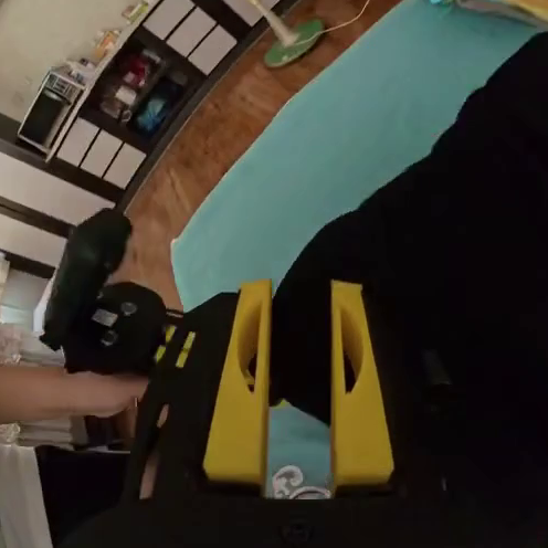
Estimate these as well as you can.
pixel <365, 517> depth estimate (cm) = 4.3
camera-to-pixel <372, 539> distance (cm) = 3.9
pixel <413, 522> distance to camera (cm) = 4.1
pixel <126, 527> camera distance (cm) = 4.2
camera depth of pixel <408, 528> (cm) = 4.0
pixel <254, 528> distance to camera (cm) = 4.3
pixel <347, 531> depth estimate (cm) = 4.1
straight-line distance pixel <347, 531> to pixel <126, 527> (cm) = 4.1
